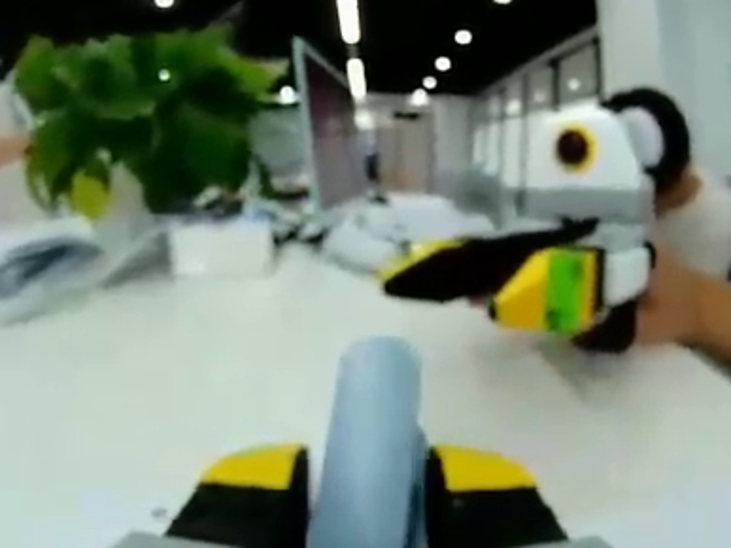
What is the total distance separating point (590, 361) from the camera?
211mm

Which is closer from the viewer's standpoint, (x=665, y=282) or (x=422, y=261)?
(x=422, y=261)

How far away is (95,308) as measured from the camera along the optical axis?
271 mm

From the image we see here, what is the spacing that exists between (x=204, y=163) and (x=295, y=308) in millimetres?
168

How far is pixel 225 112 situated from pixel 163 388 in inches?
12.67

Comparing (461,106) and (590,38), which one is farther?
(461,106)

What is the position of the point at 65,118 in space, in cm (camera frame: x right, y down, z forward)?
(-29.0, -14.5, 28.6)

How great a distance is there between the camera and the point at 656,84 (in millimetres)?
1730

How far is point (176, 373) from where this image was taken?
0.20m

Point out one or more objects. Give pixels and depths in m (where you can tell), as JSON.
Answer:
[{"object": "white table", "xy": [6, 437]}, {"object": "pale blue rounded hole punch", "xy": [363, 460], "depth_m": 0.080}]

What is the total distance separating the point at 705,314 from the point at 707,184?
2.130 feet

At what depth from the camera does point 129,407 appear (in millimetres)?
158

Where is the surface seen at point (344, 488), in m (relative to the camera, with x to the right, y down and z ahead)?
(-0.005, 0.045, 0.076)

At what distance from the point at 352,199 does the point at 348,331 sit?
1.416ft

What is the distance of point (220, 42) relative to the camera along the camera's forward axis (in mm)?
354

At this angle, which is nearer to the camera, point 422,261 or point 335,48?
point 422,261

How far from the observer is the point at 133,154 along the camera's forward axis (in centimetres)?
31.2

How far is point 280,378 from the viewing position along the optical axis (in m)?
0.20
